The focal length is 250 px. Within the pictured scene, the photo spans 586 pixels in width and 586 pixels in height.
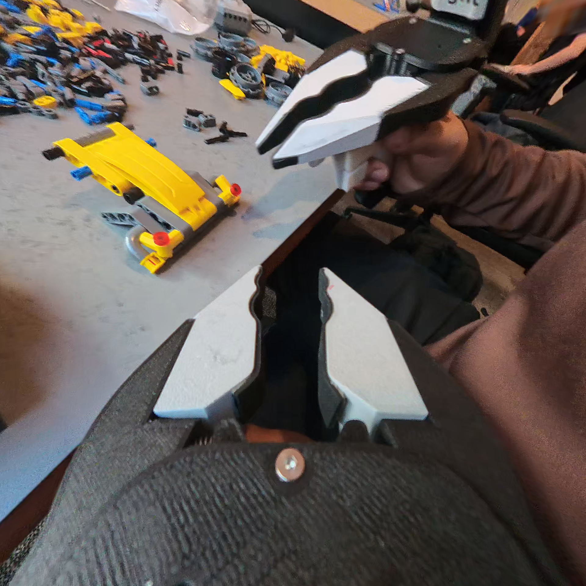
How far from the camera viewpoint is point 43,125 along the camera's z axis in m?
0.18

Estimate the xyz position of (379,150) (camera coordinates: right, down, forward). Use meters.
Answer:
(0.068, -0.112, 0.194)

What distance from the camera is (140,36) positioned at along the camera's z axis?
11.42 inches

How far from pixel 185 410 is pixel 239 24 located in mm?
587

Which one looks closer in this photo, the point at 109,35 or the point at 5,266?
the point at 5,266

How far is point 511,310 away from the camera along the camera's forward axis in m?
0.18

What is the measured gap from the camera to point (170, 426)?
0.06 meters

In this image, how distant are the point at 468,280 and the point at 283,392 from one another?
687mm

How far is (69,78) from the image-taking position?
20.7cm

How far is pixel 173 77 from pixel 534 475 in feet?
1.43

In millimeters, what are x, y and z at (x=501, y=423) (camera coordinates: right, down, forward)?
(113, 71, 133)

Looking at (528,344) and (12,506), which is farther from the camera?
(528,344)

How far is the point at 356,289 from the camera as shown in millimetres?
296

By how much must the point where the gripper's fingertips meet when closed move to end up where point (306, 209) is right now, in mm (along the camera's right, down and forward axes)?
(12, -55, 55)

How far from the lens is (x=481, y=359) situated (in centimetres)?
16.4

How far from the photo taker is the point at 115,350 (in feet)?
0.37

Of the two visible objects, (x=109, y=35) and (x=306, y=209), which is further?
(x=109, y=35)

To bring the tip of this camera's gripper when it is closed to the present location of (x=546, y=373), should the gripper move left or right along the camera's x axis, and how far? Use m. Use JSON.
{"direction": "right", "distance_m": 0.138}

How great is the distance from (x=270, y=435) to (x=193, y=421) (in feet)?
0.22

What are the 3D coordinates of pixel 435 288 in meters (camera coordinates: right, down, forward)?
(0.181, -0.006, 0.313)

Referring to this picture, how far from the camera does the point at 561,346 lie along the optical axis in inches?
5.34

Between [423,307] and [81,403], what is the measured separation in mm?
308

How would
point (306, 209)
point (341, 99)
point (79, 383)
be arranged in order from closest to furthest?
point (79, 383), point (341, 99), point (306, 209)

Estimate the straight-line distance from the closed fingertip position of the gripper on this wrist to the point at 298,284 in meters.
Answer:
0.15

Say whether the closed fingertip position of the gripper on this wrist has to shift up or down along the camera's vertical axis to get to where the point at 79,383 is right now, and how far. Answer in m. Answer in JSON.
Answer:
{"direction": "down", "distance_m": 0.052}

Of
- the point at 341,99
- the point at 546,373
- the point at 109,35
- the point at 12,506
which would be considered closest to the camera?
the point at 12,506

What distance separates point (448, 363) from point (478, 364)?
0.03 m
